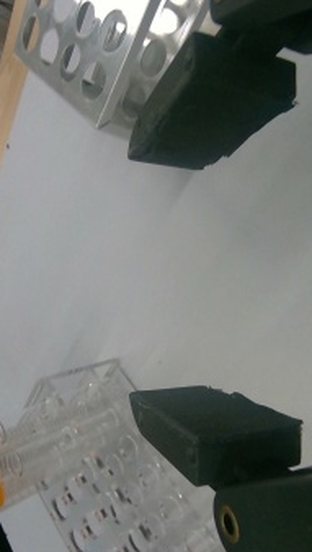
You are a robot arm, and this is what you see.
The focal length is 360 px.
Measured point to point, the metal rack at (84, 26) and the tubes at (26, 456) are 10 in apart.
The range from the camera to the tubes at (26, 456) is 9 in.
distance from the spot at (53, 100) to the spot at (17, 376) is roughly 11 in
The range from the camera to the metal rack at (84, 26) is 8 in.
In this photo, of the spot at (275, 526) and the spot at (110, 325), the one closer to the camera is the spot at (275, 526).
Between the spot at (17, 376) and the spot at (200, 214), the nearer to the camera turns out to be the spot at (200, 214).
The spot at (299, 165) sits 8 in from the camera.
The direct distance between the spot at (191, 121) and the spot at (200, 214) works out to 6 in.
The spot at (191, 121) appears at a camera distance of 3 in.
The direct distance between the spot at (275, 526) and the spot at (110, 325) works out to 10 in.
